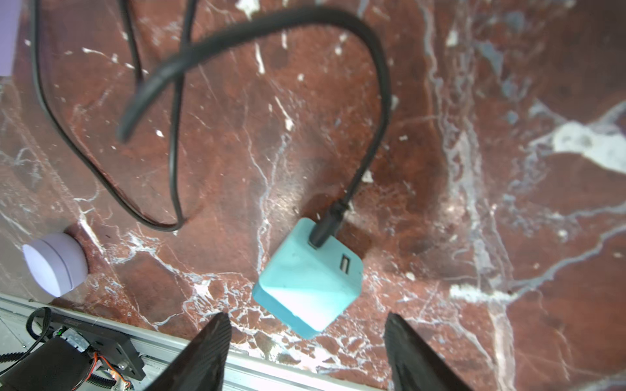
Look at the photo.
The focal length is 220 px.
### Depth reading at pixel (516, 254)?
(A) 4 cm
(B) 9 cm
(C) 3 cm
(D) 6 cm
(B)

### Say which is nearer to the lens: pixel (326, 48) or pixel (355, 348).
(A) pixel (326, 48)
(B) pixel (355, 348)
(A)

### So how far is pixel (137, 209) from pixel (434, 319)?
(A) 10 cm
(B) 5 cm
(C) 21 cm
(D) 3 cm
(C)

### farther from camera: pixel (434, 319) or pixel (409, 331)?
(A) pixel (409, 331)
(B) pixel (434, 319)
(B)

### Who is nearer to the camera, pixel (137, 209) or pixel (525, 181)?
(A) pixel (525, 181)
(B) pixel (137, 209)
(A)

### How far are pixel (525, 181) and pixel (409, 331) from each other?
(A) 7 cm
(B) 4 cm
(A)

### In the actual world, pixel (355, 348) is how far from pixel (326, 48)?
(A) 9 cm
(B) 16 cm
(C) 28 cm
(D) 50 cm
(B)

